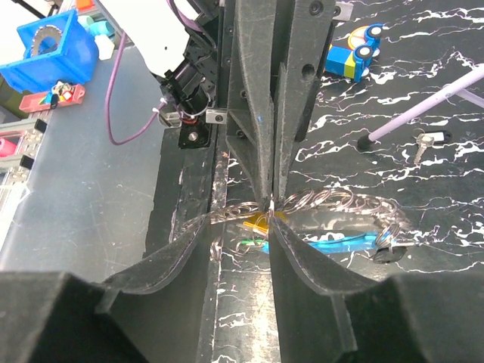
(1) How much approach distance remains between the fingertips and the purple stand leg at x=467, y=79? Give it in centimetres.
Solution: approx. 22.6 cm
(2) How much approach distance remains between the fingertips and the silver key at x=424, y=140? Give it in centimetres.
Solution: approx. 28.0 cm
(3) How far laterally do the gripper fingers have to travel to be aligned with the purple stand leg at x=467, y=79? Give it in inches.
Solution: right: 10.1 in
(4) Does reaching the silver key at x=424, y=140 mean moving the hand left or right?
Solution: right
